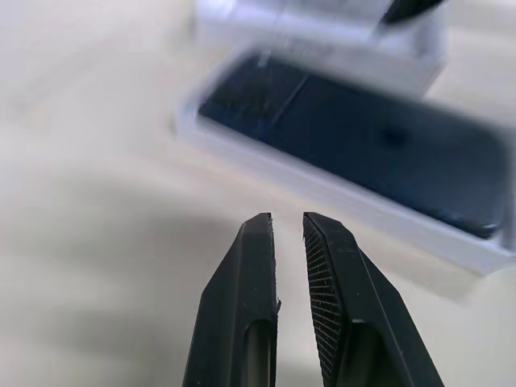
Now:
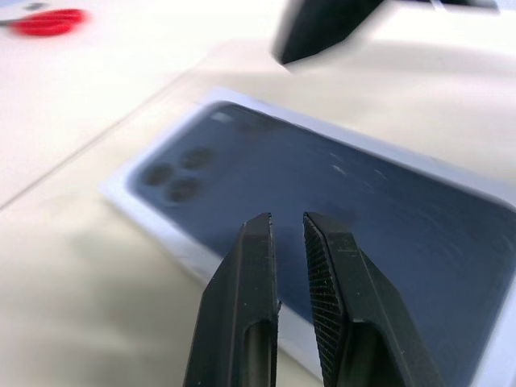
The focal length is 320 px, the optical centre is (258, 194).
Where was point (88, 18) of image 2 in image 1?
out of view
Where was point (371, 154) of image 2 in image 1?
moved
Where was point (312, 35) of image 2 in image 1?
out of view
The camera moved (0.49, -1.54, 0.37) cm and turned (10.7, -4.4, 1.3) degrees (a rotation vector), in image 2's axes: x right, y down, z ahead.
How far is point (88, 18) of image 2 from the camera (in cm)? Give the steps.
Same point in image 1: out of view, so can't triangulate
Depth by eye ≈ 39.1 cm
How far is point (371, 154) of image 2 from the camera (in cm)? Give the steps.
Same point in image 1: it moved, so can't triangulate
Depth by eye ≈ 13.9 cm
